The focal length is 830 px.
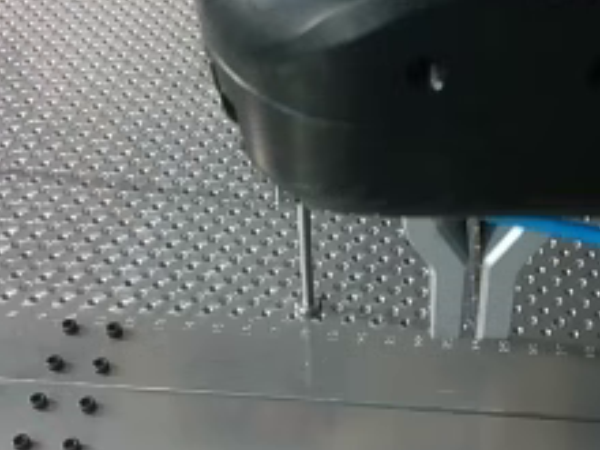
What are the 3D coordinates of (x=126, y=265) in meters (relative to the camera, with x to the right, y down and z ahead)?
(-0.126, 0.031, 0.631)

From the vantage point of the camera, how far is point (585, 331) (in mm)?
570

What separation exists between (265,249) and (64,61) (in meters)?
0.316

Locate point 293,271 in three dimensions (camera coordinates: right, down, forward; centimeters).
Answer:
(-0.5, 3.5, 62.1)

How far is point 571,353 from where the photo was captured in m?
0.556

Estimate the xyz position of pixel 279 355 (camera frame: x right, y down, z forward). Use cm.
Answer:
(-1.4, 8.9, 56.7)

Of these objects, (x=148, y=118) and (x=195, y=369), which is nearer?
(x=195, y=369)

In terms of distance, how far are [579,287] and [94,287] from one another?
0.354 metres

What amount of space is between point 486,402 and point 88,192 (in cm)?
35.9

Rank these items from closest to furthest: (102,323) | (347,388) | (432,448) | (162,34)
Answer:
(432,448) → (347,388) → (102,323) → (162,34)

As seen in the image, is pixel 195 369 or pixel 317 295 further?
pixel 317 295

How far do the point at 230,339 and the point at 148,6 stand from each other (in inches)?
17.60

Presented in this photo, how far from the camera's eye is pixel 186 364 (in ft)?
1.853

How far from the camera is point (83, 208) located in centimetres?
67.6

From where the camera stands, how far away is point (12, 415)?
0.541 meters

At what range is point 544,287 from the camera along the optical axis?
0.600 metres

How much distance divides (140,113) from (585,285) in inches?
16.25

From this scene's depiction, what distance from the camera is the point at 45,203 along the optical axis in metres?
0.683

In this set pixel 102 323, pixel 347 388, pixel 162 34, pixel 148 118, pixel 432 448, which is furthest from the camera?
pixel 162 34

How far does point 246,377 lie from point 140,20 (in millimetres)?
457

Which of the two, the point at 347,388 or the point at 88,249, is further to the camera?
the point at 88,249

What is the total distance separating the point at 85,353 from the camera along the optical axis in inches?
22.62

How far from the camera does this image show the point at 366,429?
1.709 ft
